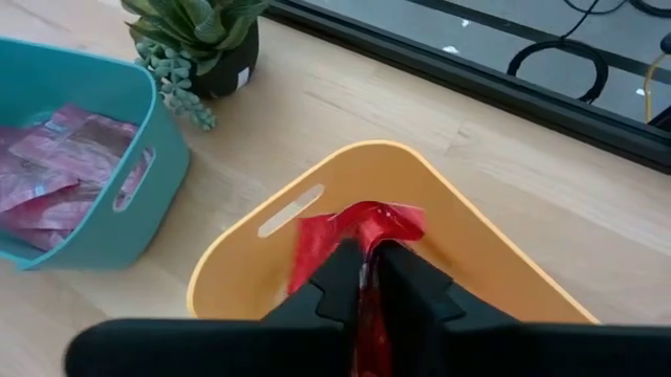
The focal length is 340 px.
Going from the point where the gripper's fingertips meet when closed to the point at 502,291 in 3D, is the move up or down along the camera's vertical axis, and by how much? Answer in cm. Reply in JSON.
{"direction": "down", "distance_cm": 3.8}

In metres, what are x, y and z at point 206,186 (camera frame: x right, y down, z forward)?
(-0.111, -0.003, 0.283)

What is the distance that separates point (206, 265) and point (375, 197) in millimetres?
116

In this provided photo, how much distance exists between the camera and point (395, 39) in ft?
1.031

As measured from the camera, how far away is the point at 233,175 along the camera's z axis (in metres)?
0.285

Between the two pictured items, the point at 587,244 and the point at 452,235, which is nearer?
the point at 452,235

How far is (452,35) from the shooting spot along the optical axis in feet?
4.733

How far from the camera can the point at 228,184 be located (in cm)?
28.2

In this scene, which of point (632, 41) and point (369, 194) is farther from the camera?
point (632, 41)

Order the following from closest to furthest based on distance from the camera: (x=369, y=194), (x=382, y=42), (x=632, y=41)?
(x=369, y=194) → (x=382, y=42) → (x=632, y=41)

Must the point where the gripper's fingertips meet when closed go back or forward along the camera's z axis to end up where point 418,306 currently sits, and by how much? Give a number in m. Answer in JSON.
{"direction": "back", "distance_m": 0.042}

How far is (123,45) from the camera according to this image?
360 millimetres

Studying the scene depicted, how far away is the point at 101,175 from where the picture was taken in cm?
26.6

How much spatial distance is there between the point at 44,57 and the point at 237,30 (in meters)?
0.150

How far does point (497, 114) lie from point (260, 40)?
0.794 ft

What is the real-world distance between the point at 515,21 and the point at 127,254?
68.76 inches

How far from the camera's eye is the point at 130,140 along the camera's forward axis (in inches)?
11.25

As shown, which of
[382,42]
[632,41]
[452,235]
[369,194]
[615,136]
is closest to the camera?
[452,235]

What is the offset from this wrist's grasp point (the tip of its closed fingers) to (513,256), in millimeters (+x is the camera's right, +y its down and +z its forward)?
(75, 14, 57)

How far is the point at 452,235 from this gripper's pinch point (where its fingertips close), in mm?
109

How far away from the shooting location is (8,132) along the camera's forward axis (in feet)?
0.978

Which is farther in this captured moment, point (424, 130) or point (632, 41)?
point (632, 41)

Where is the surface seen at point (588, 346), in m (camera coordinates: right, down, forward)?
(0.026, 0.016, 0.034)

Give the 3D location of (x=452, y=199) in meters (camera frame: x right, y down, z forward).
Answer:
(0.061, 0.005, 0.181)

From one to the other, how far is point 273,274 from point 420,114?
0.183m

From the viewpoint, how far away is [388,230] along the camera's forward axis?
0.104 metres

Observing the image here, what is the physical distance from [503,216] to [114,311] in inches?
11.71
